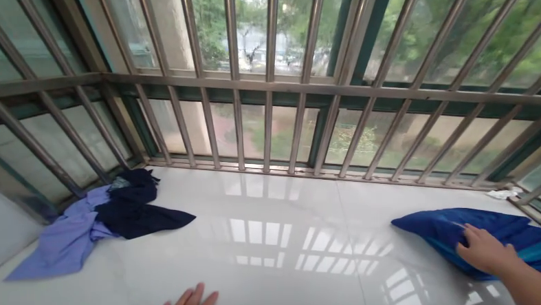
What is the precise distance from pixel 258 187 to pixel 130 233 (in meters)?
0.514

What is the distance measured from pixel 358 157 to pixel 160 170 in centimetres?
423.4

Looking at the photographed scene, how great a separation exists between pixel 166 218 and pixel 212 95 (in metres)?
0.520

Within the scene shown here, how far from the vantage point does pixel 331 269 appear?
4.340 ft

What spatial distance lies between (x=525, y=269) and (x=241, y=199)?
913 millimetres

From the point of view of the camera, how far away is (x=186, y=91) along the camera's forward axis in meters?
0.770

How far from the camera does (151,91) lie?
29.21 inches

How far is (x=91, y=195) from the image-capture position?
0.663 m

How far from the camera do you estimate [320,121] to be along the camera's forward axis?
2.525 feet

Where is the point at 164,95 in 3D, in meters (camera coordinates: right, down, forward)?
(-0.351, -0.246, 0.752)

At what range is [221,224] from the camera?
120.6 centimetres

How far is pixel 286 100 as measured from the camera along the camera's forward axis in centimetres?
67.5

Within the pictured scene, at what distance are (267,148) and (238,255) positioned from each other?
49.75 inches

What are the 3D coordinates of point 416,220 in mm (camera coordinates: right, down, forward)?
(409, 254, 564)

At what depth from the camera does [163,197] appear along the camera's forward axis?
41.05 inches

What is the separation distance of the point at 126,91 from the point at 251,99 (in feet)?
1.349

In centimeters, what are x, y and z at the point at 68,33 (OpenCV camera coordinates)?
(-52.6, -40.6, 61.4)

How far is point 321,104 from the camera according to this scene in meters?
0.697
